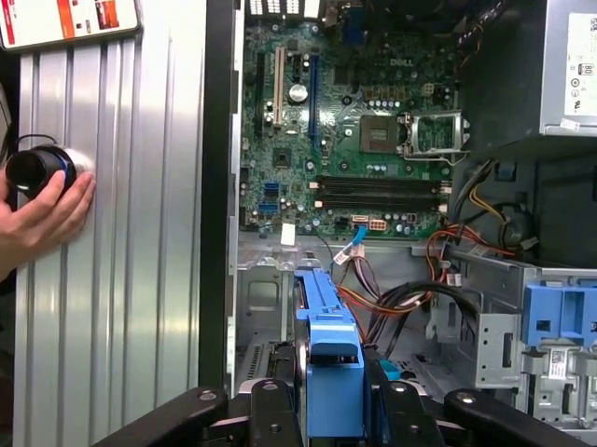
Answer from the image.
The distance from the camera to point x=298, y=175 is 0.421 metres.
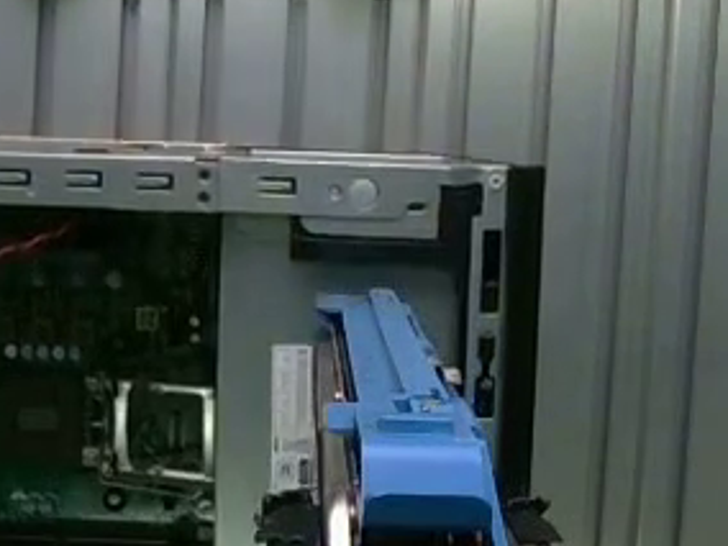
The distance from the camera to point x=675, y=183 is 0.492 metres.
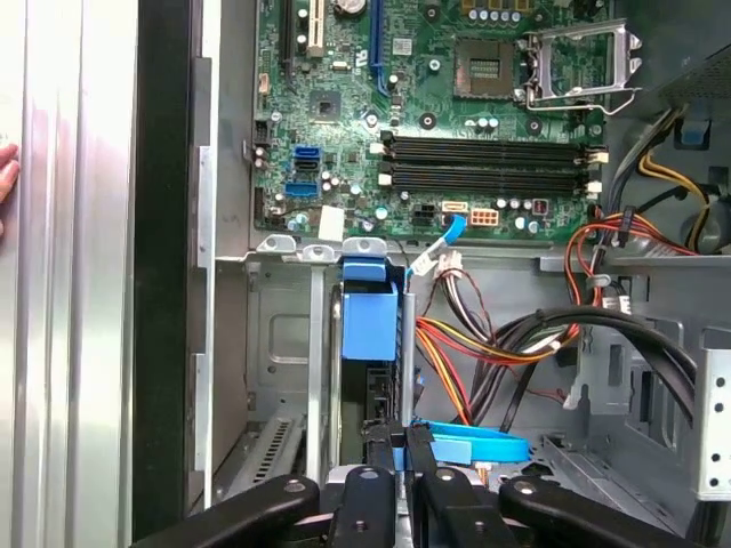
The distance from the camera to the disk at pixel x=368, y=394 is 0.184 metres.
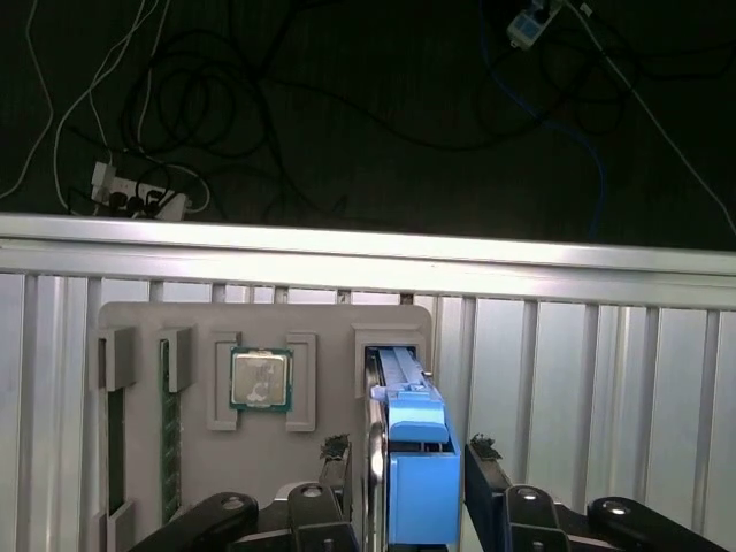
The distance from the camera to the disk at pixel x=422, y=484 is 0.131 metres.
